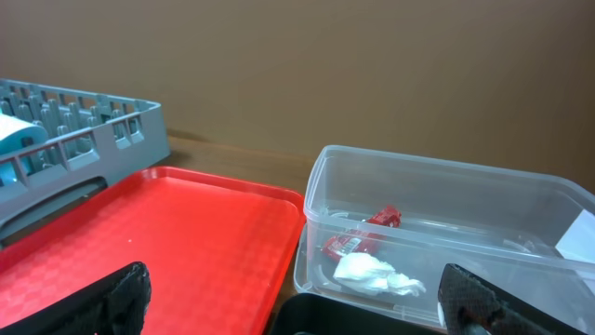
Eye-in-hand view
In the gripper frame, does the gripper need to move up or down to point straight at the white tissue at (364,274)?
down
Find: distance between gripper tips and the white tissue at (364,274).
22.4cm
